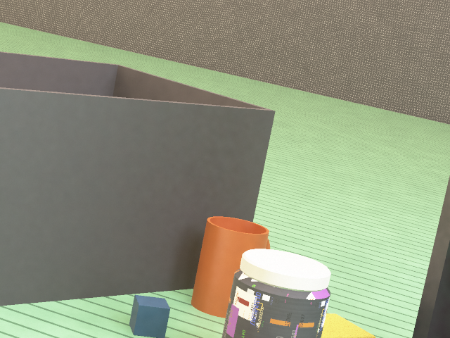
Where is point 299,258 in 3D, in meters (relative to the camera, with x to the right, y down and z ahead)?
(0.068, 0.083, 1.003)

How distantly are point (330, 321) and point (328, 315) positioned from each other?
2.0cm

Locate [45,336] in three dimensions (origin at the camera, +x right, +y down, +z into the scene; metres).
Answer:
(-0.171, 0.159, 1.035)

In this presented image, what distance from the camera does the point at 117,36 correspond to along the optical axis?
4714mm

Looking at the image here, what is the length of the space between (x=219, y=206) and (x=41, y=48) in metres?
2.840

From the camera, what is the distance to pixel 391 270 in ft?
5.197

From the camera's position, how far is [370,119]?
3.792 metres

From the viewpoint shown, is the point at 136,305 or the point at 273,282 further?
the point at 136,305

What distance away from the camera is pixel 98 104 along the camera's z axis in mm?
1119

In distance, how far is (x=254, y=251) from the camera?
0.996 m

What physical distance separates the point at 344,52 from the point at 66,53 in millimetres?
1111

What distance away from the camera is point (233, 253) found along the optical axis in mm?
1189

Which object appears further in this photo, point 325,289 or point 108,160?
point 108,160

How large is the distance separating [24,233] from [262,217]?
73.0 cm

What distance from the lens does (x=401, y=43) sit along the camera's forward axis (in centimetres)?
425.8

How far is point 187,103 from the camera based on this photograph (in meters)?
1.208

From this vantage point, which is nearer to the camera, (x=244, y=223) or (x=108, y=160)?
(x=108, y=160)
